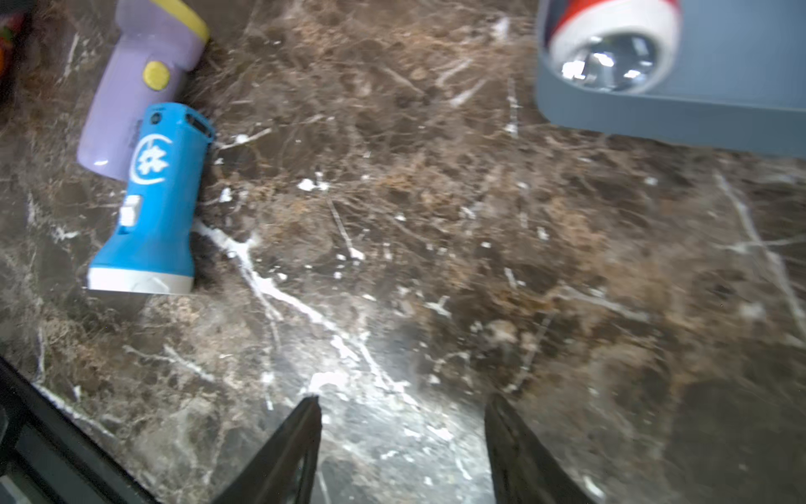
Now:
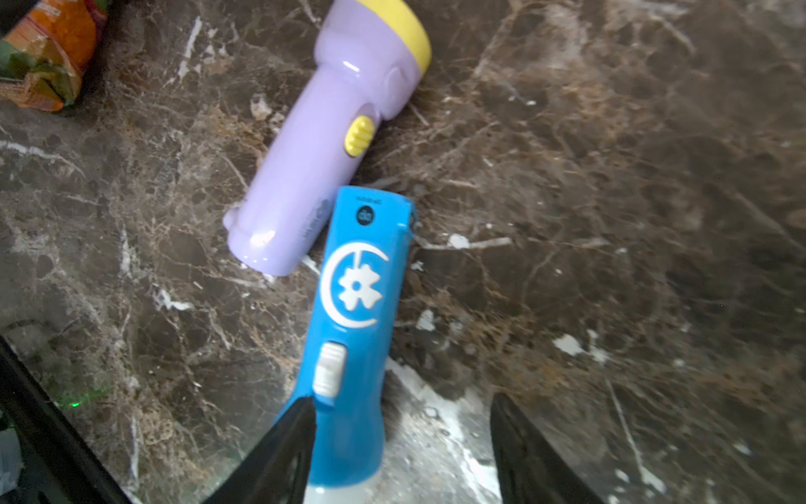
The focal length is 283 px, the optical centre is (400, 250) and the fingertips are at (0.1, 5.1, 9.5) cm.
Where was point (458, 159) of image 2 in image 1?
[238, 87]
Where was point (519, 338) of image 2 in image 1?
[279, 189]
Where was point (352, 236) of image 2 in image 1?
[148, 132]
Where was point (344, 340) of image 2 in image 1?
[142, 192]
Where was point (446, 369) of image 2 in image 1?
[239, 223]
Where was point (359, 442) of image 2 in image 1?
[153, 253]
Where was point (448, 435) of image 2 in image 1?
[242, 266]
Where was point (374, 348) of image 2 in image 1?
[165, 198]
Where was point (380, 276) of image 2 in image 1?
[166, 152]
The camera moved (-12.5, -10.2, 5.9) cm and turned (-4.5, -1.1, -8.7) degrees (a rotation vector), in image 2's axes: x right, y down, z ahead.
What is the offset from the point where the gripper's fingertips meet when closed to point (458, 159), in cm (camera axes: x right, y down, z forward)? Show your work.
Match in image 1: (238, 87)
Lens distortion: small
With the camera's turn undone = (238, 87) rotated by (4.5, 1.1, 8.7) degrees = (266, 34)
Parallax in x = 266 - 458 = -192 px
Pixels from centre = 266 - 400 = -134 px
Depth = (focal length · move right - pixels from centre · move ahead) / parallax = (283 · (-12.5) - (-134) · 5.9) / (-192) = (-3537.5 - (-790.6)) / (-192) = -2746.9 / (-192) = 14.3 cm
Right of the camera ≈ 2.9 cm
Down from the camera ≈ -4.3 cm
From the fingertips = (right, down, depth) - fingertips = (2.9, -4.3, 14.3) - (0.1, 5.1, 9.5) = (2.8, -9.4, 4.8) cm
Would closing now pinch that exact spot? no
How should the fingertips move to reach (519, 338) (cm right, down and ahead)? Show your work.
Match in image 1: (279, 189)
Lens distortion: small
With the camera's turn undone = (279, 189) rotated by (4.5, 1.1, 8.7) degrees = (295, 148)
Parallax in x = 295 - 519 = -224 px
Pixels from centre = 295 - 400 = -105 px
Depth = (focal length · move right - pixels from centre · move ahead) / parallax = (283 · (-12.5) - (-105) · 5.9) / (-224) = (-3537.5 - (-619.5)) / (-224) = -2918 / (-224) = 13.0 cm
Right of the camera ≈ 5.5 cm
Down from the camera ≈ 3.8 cm
From the fingertips = (right, down, depth) - fingertips = (5.5, 3.8, 13.0) - (0.1, 5.1, 9.5) = (5.4, -1.3, 3.5) cm
Would closing now pinch that exact spot? no
